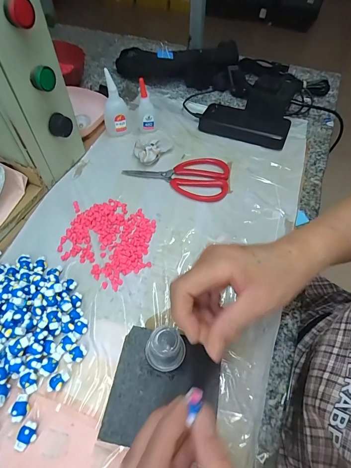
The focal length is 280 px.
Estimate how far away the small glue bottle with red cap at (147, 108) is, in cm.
49.4
